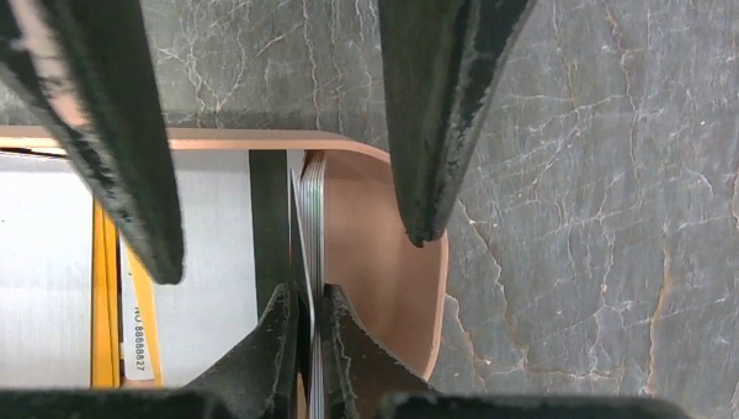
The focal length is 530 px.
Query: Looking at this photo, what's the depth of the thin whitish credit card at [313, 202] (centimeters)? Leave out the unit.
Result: 18.4
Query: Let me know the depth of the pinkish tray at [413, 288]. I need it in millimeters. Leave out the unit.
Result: 187
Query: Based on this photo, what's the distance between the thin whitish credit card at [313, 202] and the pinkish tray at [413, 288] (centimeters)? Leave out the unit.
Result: 4.6
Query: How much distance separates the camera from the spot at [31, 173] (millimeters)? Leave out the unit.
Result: 160
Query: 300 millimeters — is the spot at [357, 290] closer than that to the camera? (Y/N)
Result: Y
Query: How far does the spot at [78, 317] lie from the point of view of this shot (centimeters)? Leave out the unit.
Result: 17.4
